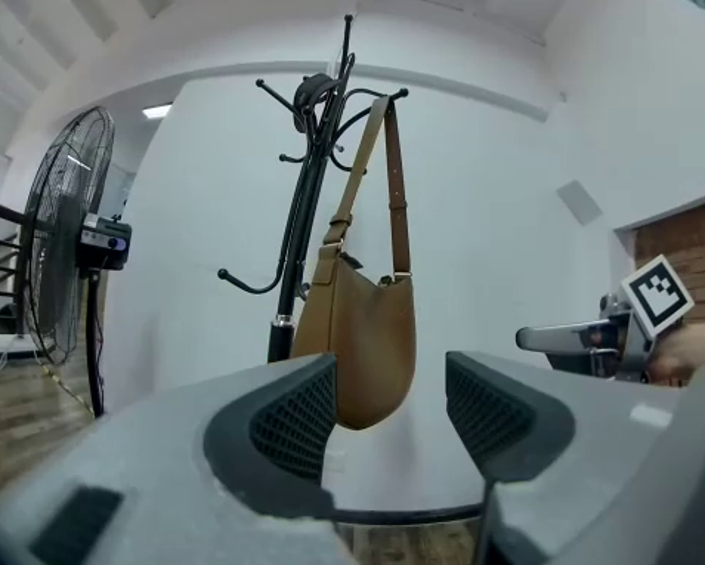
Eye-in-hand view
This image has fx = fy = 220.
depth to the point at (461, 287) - 0.783 m.
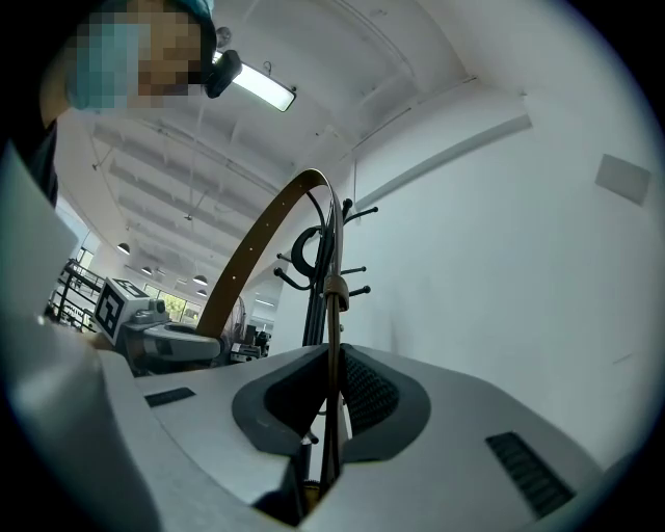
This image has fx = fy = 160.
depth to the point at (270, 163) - 2.107 m.
